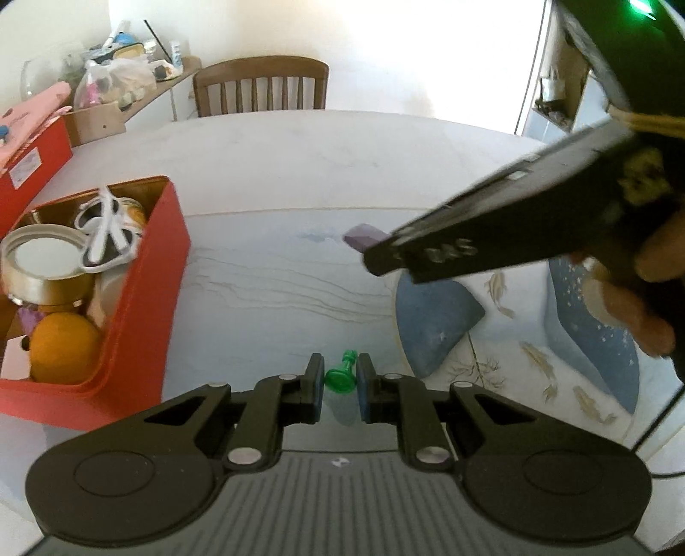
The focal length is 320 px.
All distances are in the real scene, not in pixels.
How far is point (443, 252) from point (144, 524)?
0.11 m

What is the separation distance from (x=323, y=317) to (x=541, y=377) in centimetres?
16.1

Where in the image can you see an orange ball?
(64,348)

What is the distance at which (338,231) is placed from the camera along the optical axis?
274 mm

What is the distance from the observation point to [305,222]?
0.922 ft

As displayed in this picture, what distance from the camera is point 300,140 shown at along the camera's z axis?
0.40 metres

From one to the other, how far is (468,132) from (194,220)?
46.2cm

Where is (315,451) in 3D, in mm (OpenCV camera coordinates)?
(-12, 89, 154)

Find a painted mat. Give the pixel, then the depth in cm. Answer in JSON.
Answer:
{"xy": [428, 299], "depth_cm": 22.7}

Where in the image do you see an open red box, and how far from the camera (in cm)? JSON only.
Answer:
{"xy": [141, 299], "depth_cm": 15.7}

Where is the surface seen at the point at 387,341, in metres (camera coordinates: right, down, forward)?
(0.031, 0.036, 0.203)

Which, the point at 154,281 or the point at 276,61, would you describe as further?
the point at 276,61

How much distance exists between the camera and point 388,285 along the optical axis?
23.5 cm

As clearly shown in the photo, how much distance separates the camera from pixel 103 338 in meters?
0.15

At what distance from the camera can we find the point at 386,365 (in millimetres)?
190

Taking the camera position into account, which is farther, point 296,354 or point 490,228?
point 296,354

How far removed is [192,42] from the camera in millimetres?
779

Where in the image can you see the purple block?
(364,238)

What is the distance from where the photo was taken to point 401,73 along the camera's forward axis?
0.97 m

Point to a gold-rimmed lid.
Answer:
(40,264)

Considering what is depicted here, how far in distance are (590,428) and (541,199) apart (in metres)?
0.19

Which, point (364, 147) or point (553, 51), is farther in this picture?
point (553, 51)
